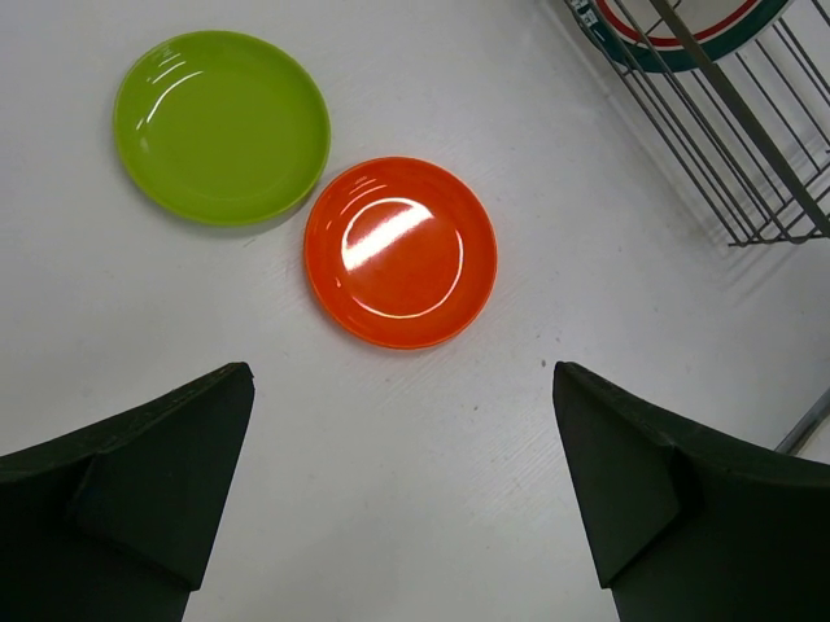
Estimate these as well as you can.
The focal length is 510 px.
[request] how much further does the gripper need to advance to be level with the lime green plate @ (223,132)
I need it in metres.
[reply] 0.265 metres
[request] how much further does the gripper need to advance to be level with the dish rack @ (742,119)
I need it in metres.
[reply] 0.261 metres
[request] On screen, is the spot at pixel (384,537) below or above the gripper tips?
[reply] Below
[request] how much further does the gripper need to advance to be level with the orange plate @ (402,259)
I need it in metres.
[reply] 0.204 metres
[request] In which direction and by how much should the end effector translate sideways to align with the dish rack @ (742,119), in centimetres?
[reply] 24.3 centimetres to the right
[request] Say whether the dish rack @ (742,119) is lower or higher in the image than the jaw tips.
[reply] Higher
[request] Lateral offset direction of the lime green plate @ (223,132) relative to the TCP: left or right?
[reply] Left
